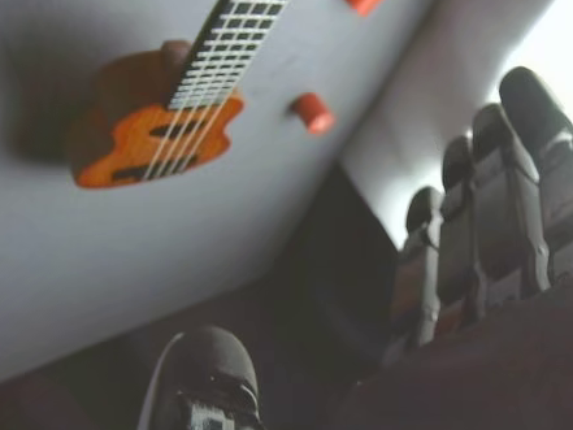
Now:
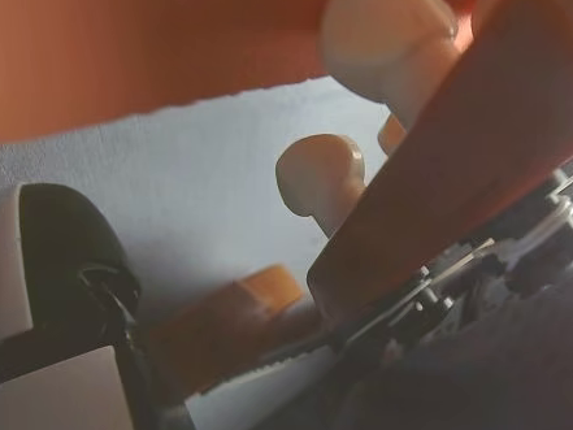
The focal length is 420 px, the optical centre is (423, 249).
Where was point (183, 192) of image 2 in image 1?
out of view
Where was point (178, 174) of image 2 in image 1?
out of view
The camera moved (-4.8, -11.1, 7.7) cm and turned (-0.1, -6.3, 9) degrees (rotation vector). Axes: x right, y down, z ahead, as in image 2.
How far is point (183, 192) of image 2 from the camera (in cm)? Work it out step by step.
In image 1: out of view, so can't triangulate
Depth by eye ~ 18.5 cm
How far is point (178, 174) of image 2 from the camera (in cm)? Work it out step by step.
In image 1: out of view, so can't triangulate
Depth by eye ~ 17.6 cm
